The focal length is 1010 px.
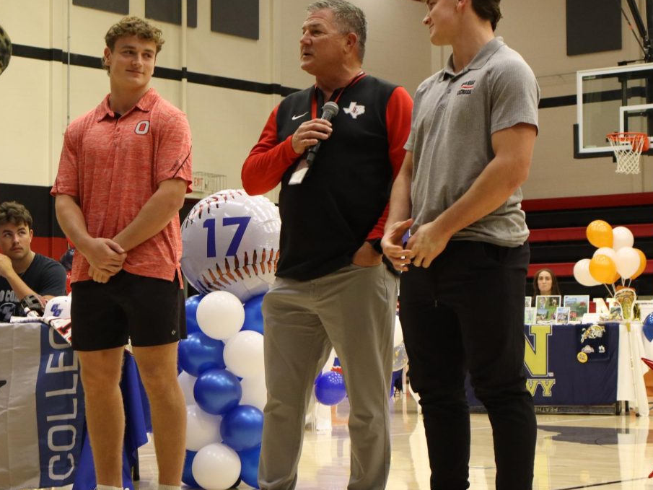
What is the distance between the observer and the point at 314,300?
2892mm

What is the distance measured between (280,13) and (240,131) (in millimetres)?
2138

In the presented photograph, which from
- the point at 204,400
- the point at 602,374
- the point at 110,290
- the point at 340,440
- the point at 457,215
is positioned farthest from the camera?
the point at 602,374

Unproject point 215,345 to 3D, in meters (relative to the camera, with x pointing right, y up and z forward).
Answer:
(-0.48, -0.44, 4.42)

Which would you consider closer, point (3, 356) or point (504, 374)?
point (504, 374)

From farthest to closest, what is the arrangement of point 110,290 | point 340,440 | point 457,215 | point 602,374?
point 602,374 > point 340,440 > point 110,290 > point 457,215

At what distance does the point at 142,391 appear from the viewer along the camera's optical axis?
14.5 feet

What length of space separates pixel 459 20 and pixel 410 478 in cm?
241

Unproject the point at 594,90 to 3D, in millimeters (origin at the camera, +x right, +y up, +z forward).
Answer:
(3453, 1992, 13055)

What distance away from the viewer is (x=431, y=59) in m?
18.7

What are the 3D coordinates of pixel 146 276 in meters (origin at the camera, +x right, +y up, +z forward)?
(-0.56, -0.10, 3.19)

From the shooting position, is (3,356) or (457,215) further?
(3,356)

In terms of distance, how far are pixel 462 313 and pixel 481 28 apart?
2.61 feet

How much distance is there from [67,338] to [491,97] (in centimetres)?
231

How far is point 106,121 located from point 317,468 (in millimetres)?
2294

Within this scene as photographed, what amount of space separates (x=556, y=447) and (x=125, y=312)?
3.32 meters

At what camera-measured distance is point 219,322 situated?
4317 millimetres

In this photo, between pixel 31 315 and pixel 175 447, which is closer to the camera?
pixel 175 447

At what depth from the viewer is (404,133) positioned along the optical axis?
297 cm

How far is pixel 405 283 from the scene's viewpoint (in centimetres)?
277

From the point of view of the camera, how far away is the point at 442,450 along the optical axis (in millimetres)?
2780

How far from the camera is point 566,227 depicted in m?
16.7

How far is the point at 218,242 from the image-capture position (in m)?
4.46
